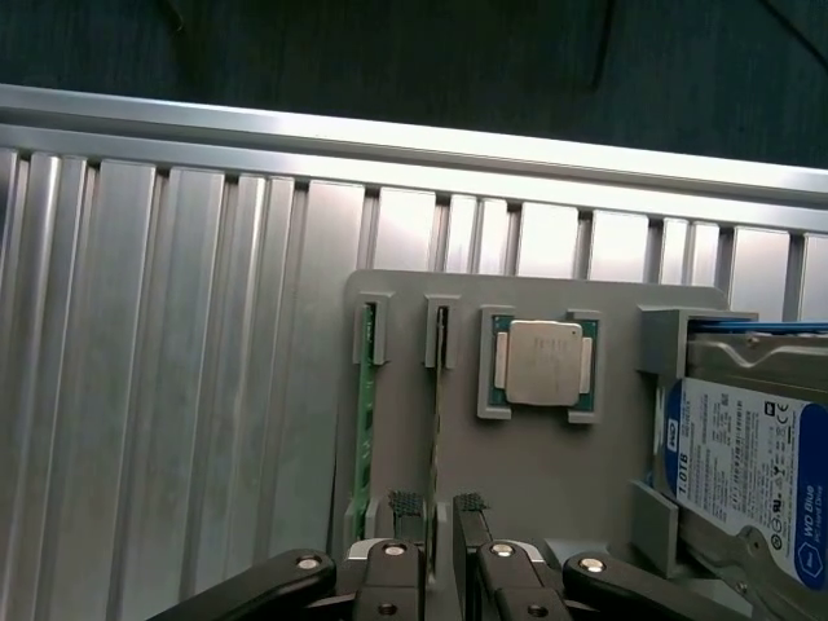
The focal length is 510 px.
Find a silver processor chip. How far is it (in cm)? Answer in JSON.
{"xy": [545, 348], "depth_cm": 26.1}
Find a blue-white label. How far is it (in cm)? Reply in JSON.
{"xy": [745, 452], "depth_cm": 19.4}
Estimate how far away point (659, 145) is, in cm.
115.3
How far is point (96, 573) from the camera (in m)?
0.276
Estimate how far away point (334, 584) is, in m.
0.101
